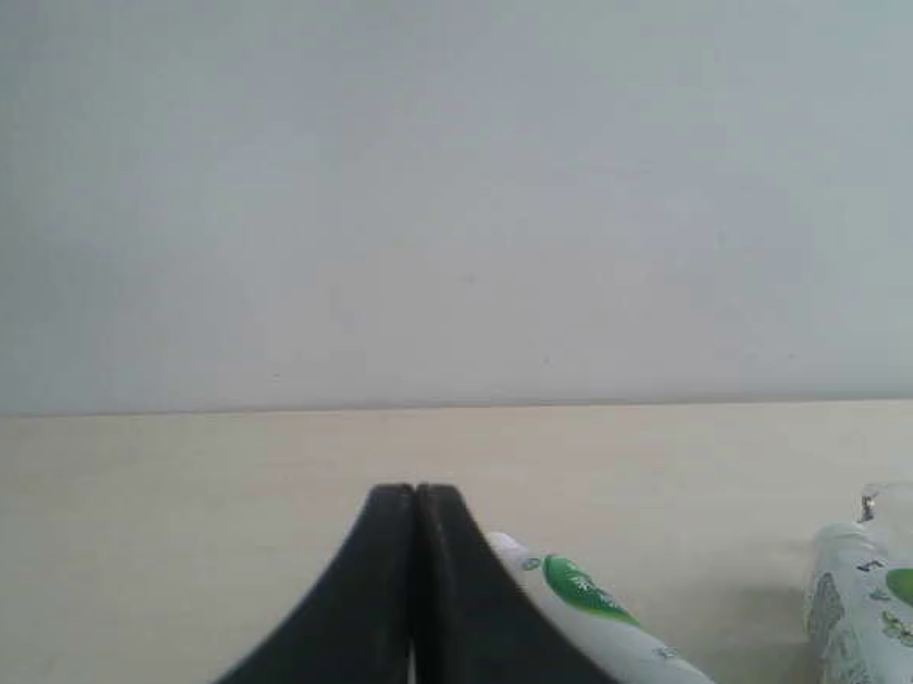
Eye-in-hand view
To touch the bottle at (579, 608), the robot must shift its gripper 77 mm right, 176 mm down and 195 mm forward.
